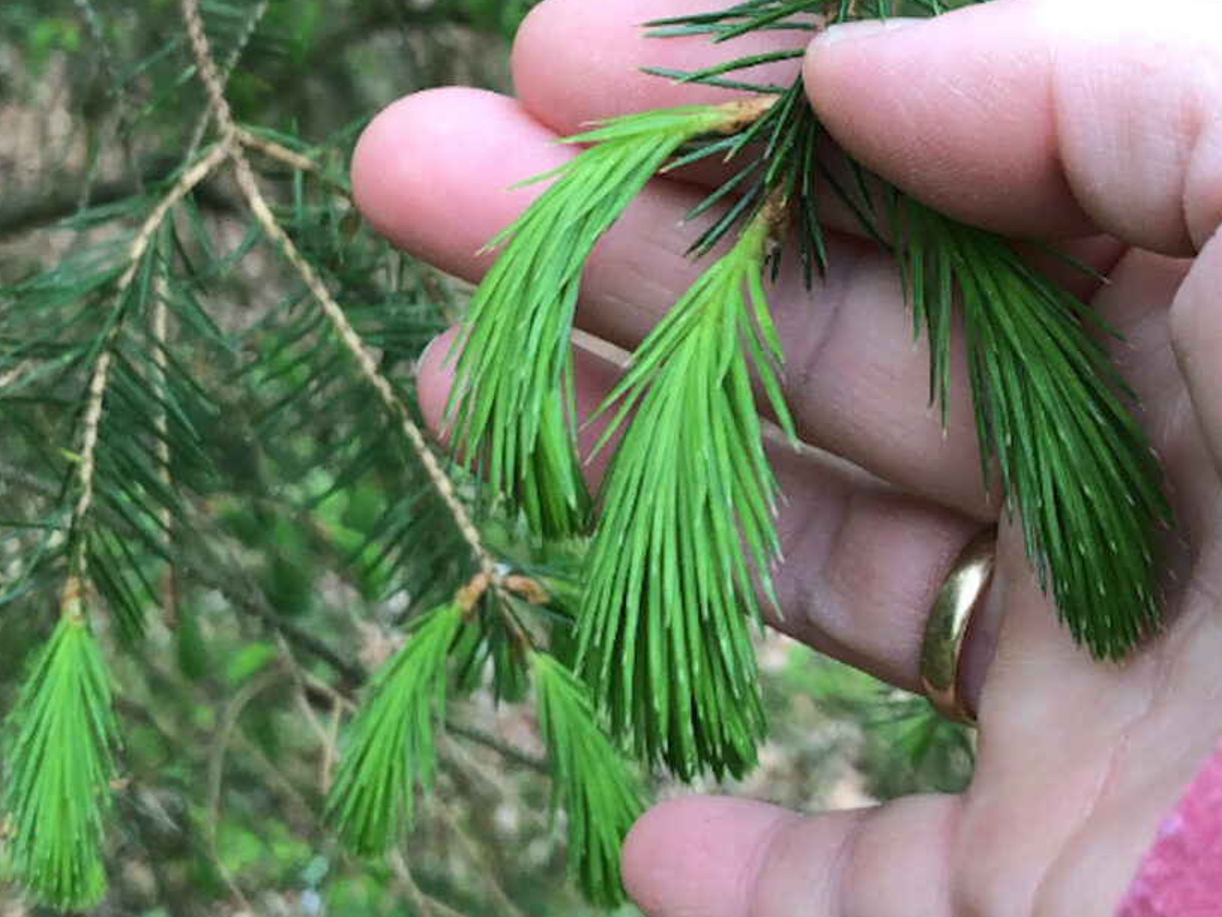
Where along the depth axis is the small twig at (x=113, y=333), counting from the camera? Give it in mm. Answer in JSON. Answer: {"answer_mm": 224}
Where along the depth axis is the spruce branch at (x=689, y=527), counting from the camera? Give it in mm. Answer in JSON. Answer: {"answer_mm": 169}
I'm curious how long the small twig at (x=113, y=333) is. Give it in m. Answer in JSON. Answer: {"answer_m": 0.055}
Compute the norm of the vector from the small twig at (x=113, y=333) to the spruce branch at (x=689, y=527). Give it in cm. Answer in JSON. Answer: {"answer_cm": 9.4}
